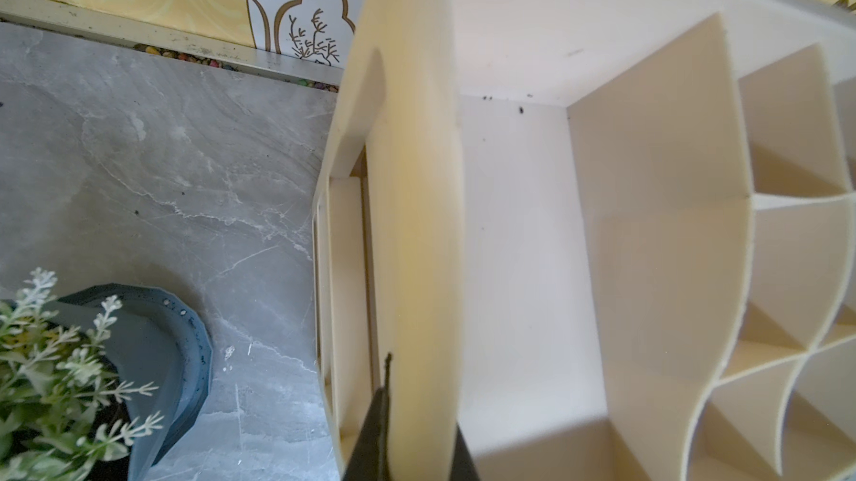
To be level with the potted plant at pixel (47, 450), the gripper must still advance 0.011 metres.
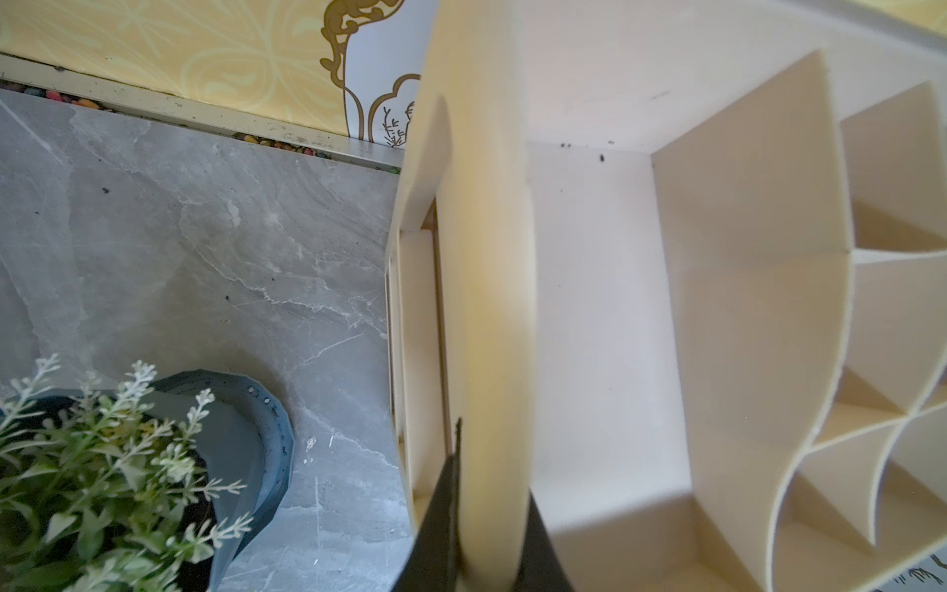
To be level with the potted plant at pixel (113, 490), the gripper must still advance 0.021 metres.
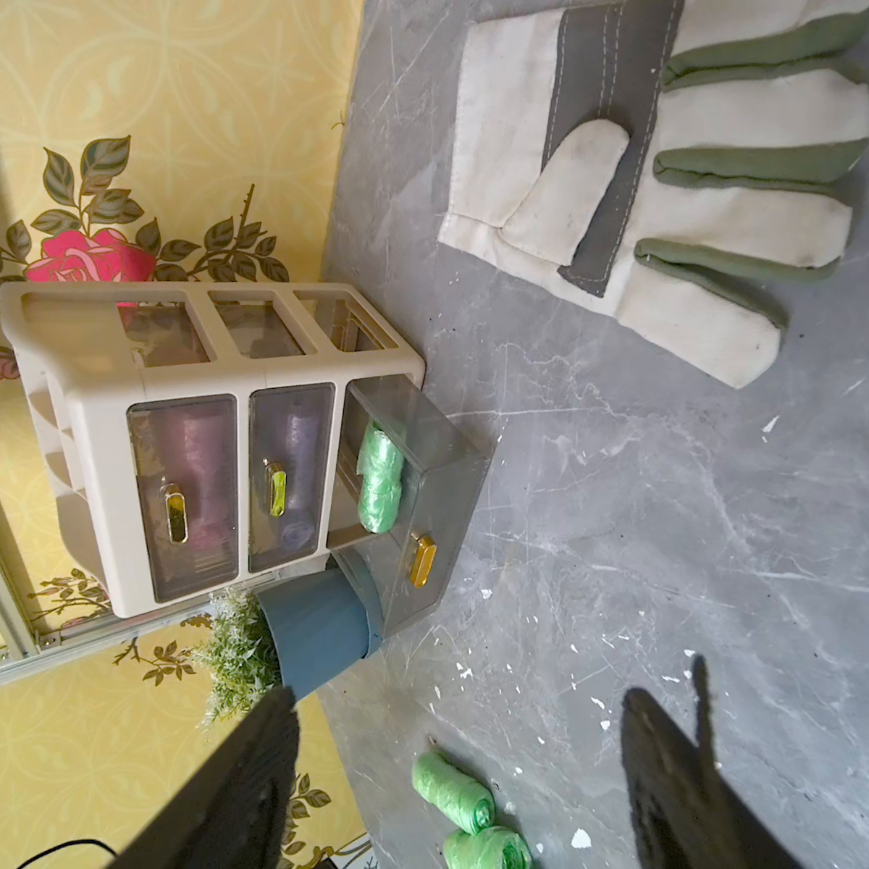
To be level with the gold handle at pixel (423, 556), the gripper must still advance 0.245 metres.
